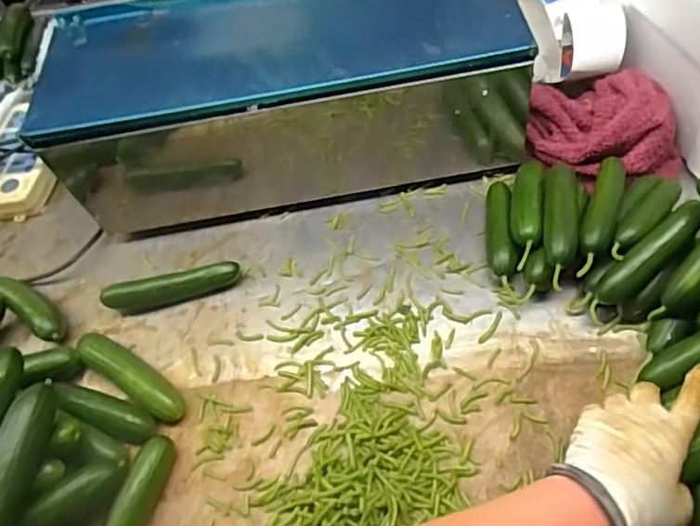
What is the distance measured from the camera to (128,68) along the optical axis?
0.60 m

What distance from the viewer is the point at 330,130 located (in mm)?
740

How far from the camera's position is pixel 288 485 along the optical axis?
1.625 ft

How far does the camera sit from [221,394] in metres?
0.56

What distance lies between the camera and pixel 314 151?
0.72m

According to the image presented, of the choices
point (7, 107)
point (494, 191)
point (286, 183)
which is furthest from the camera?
point (7, 107)

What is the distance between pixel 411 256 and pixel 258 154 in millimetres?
245

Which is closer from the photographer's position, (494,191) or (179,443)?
(179,443)

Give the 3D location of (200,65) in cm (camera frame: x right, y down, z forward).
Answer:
(-15.0, -20.1, 59.5)

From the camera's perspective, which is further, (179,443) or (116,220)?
(116,220)

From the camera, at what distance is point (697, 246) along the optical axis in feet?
1.58

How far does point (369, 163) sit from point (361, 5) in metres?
0.18

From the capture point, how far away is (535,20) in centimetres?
67.7

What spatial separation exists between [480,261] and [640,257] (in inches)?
6.26

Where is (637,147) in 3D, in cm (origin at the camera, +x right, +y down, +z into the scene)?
(30.1, -12.1, 57.2)

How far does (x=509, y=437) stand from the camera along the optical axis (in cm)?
48.6

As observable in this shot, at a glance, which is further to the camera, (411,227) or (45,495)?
(411,227)

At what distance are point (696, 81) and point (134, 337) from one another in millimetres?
635

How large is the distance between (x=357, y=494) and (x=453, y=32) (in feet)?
1.42

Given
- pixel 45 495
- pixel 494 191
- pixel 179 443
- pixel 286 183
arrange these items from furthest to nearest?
pixel 286 183 → pixel 494 191 → pixel 179 443 → pixel 45 495

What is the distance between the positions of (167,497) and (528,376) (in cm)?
34.0

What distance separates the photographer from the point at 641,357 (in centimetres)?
50.2

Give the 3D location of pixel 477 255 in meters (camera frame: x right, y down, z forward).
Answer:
(0.137, -0.008, 0.597)
